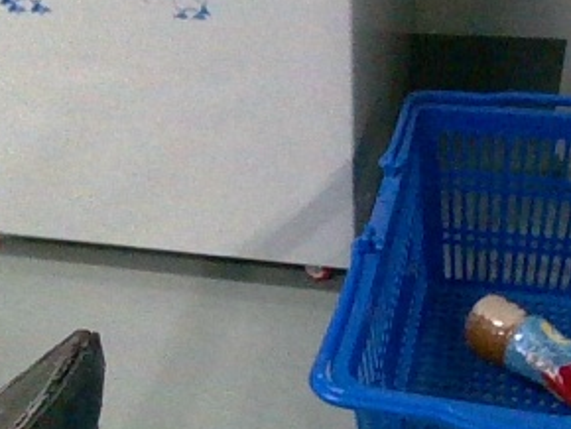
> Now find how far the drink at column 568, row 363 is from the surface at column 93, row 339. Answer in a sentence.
The direct distance between the surface at column 93, row 339 and the drink at column 568, row 363 works out to 0.681 m.
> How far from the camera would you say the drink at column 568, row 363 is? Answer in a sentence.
The drink at column 568, row 363 lies at roughly 0.709 m from the camera.
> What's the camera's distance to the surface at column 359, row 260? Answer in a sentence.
Looking through the camera, the surface at column 359, row 260 is about 0.611 m away.
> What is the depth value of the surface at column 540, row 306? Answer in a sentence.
The picture puts the surface at column 540, row 306 at a depth of 0.848 m.
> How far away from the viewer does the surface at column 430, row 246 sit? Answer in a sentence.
The depth of the surface at column 430, row 246 is 0.848 m.
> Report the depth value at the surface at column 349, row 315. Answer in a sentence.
In this image, the depth of the surface at column 349, row 315 is roughly 0.570 m.
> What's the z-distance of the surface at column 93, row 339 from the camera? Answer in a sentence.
The surface at column 93, row 339 sits 0.102 m from the camera.
